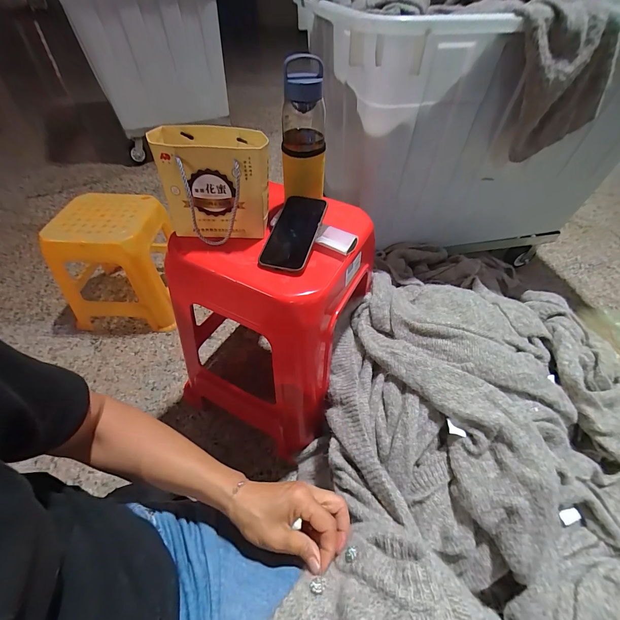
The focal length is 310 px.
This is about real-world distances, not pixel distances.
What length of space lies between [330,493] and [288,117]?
1.776ft

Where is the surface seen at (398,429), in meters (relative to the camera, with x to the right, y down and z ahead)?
(0.160, 0.217, 0.553)

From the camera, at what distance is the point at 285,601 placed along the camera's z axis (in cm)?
30.1

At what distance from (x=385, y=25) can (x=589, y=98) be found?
0.46 m

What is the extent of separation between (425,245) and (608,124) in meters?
0.49

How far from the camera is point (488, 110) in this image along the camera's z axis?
66.4 cm

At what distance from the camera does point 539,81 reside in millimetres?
558

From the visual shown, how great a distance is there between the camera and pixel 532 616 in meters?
0.51

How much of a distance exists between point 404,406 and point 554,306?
0.53 metres

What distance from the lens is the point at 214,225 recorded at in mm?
498

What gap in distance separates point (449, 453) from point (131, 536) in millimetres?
478

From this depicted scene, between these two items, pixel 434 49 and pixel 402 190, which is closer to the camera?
pixel 434 49

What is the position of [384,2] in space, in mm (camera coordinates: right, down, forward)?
(183, -752, 747)

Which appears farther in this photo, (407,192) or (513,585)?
(407,192)

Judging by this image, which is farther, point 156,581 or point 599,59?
point 599,59

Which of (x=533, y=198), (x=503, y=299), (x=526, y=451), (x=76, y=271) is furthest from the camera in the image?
(x=76, y=271)

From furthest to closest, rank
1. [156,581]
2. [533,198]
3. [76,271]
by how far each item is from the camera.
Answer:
1. [76,271]
2. [533,198]
3. [156,581]

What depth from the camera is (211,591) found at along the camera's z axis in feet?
1.04

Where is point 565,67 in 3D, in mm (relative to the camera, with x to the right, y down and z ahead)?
(460, -437, 551)

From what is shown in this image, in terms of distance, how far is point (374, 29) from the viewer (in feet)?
1.61

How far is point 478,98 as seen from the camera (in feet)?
2.10

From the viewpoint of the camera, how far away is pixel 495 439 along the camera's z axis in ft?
1.69

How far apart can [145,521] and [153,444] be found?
3.37 inches
